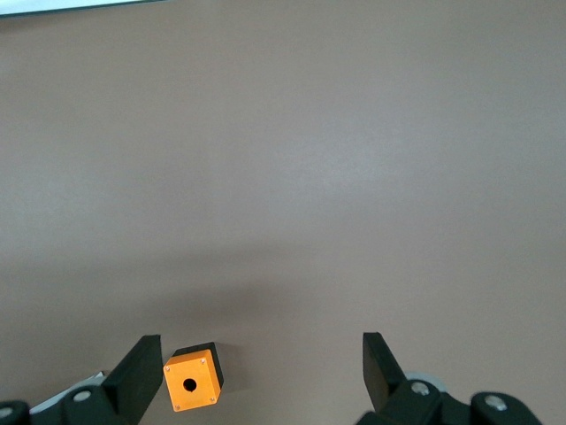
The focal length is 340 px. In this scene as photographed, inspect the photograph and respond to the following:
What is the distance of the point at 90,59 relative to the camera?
58.8cm

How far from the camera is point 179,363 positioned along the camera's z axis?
54.6cm

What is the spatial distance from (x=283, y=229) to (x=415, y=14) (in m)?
0.426

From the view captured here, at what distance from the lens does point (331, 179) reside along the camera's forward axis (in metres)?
0.589

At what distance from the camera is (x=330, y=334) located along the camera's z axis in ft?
1.978

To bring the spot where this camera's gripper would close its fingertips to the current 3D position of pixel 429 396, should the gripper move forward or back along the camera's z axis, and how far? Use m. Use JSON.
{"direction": "back", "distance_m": 0.064}

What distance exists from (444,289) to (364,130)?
12.18 inches

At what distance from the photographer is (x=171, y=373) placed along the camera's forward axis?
54.6cm

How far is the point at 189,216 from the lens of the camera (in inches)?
23.52

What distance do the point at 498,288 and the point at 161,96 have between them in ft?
2.207

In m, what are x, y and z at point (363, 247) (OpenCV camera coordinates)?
(0.136, 0.058, 0.594)

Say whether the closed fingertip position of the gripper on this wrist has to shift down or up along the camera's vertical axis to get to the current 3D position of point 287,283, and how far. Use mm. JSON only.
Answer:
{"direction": "down", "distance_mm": 62}

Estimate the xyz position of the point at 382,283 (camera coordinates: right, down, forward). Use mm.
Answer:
(170, 122, 596)

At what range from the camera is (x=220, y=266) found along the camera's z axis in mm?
601

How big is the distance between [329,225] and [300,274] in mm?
99

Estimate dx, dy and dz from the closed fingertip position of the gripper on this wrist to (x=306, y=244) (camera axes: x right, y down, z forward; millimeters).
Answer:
(48, -6, 432)

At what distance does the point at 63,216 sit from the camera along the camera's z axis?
60.2cm

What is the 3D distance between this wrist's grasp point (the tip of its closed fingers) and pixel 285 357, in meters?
0.484

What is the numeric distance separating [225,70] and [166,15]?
13.9cm

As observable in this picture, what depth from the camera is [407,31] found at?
57.3cm

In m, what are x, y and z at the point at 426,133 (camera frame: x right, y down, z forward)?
(0.241, -0.137, 0.582)

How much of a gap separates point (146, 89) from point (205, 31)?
14.3 centimetres
